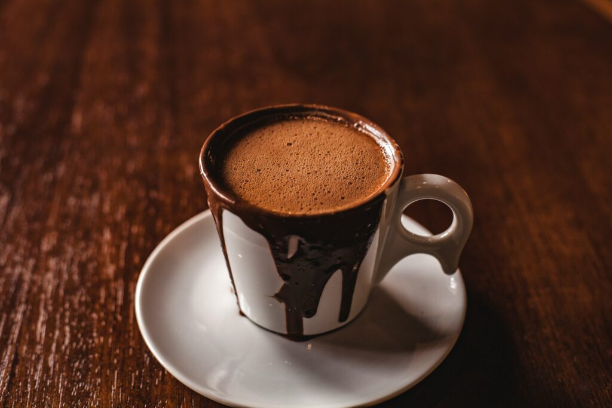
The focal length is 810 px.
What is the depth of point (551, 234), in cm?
38.6
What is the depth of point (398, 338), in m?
0.33
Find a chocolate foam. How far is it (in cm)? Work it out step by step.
Location: (303, 165)
Endpoints: (220, 165), (389, 166)
Size in pixels = sqrt((389 - 220)**2 + (166 - 165)**2) = 169 px
Real size ~ 6.6 cm
Depth = focal length * real size / size in pixels = 810 * 6.6 / 169 = 31.6 cm
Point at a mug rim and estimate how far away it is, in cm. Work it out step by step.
Location: (298, 110)
Endpoints: (201, 156), (401, 151)
Size in pixels = sqrt((401 - 201)**2 + (156 - 151)**2) = 200 px
Real size ~ 8.1 cm
Depth = focal length * real size / size in pixels = 810 * 8.1 / 200 = 32.8 cm
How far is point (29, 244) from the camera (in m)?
0.38
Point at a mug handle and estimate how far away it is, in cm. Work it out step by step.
Location: (434, 243)
Endpoints: (379, 281), (454, 181)
Size in pixels = sqrt((454 - 379)**2 + (281 - 181)**2) = 125 px
Real size ~ 5.0 cm
Depth = focal length * real size / size in pixels = 810 * 5.0 / 125 = 32.4 cm
